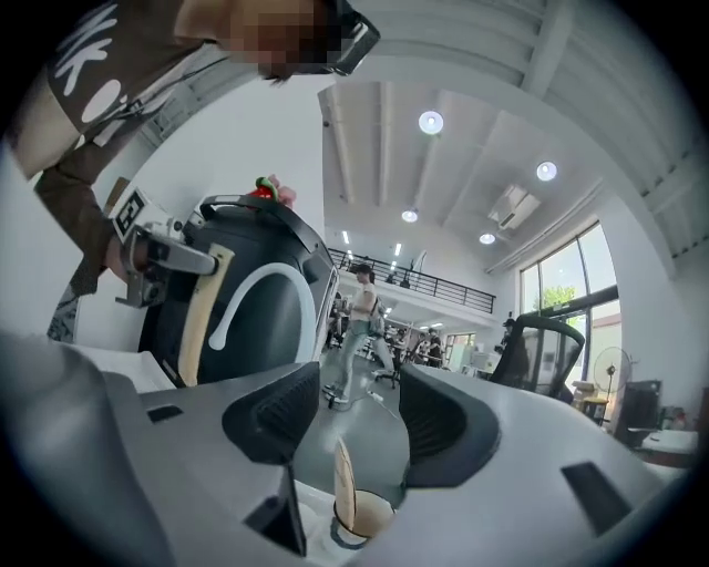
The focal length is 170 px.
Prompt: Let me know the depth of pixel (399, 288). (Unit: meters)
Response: Its depth is about 5.895 meters.

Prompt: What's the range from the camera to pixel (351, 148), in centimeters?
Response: 472.3 centimeters from the camera.

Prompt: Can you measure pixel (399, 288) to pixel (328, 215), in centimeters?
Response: It comes to 429.2 centimeters.

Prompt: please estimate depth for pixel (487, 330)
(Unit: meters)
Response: Estimated at 4.946 meters.

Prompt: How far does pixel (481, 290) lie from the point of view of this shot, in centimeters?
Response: Its depth is about 537.8 centimeters.

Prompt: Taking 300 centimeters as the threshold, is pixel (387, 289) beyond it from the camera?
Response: Yep.

